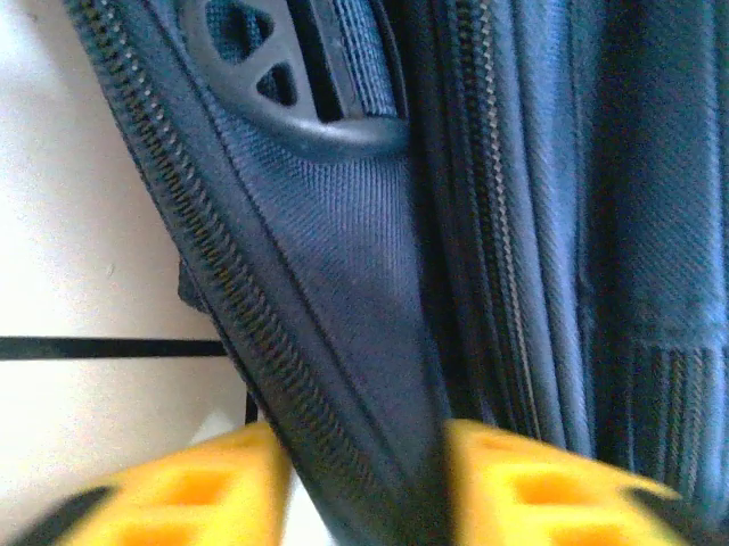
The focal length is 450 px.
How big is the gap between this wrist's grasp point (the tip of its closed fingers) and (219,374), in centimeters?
3.8

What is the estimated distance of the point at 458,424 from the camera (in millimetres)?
86

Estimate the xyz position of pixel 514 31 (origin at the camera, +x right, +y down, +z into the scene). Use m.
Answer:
(0.023, -0.037, 0.067)

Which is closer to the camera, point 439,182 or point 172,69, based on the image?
point 172,69

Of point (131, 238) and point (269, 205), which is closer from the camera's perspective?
point (269, 205)

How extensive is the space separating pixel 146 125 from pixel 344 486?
0.06 meters

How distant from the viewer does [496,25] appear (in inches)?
2.58

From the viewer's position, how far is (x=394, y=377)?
0.08 meters

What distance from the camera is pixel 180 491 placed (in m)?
0.07

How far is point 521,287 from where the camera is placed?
7.9 centimetres

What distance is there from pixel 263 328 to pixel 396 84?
1.79 inches

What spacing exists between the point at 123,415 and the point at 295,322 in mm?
48

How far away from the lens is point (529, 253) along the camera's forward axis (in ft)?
0.25

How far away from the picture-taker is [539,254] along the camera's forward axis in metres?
0.08

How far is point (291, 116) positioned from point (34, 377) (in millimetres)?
62

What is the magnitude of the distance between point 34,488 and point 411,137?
8.8cm

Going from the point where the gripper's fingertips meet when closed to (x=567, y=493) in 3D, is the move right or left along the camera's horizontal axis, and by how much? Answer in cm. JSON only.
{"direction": "right", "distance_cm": 3.1}

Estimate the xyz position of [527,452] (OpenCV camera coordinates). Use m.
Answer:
(0.028, 0.030, 0.075)

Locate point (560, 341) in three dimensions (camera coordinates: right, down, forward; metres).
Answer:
(0.037, 0.012, 0.084)

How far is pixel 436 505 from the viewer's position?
0.09 m

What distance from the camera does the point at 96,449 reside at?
0.08 m

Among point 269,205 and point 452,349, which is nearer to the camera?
point 269,205

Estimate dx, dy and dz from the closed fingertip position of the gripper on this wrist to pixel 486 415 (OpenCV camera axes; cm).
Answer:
(2.5, -0.5, 0.1)
